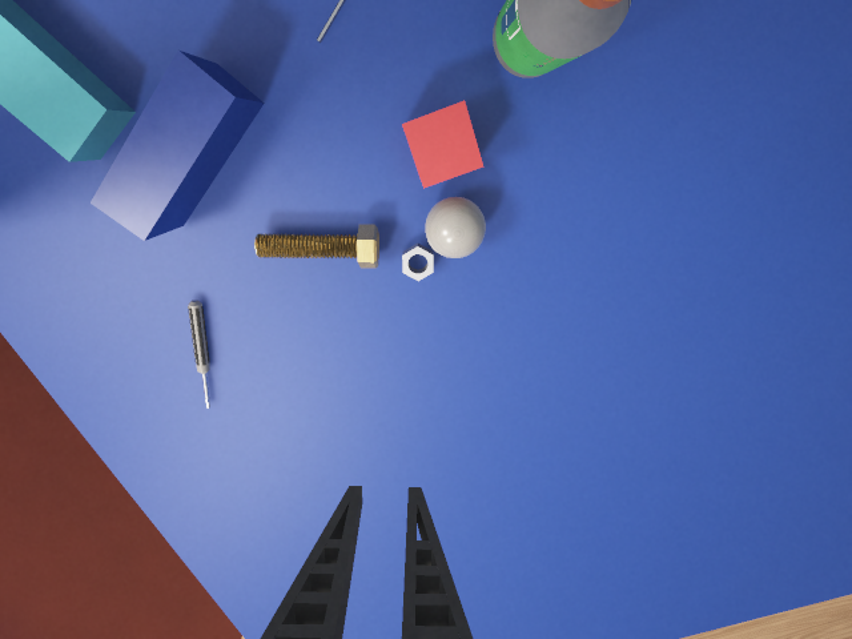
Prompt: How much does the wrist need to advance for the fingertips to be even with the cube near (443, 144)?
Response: About 9.3 in.

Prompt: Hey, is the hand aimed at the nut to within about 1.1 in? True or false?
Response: True.

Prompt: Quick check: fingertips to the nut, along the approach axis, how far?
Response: About 10.7 in.

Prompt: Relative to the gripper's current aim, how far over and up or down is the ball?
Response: Right by 1.4 in and up by 1.2 in.

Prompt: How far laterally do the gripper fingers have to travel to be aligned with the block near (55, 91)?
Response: Left by 9.4 in.

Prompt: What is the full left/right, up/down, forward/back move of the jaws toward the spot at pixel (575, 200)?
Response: Right by 5.3 in, up by 1.7 in and forward by 11.1 in.

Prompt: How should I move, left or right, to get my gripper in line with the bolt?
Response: Left.

